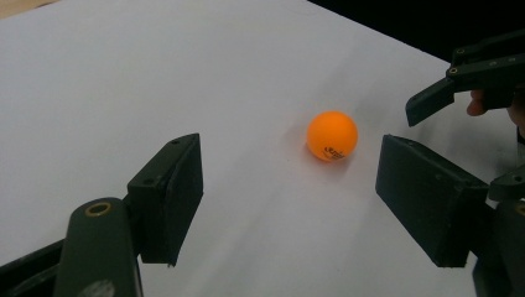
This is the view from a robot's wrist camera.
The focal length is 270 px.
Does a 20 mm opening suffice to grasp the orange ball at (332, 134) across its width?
Nope

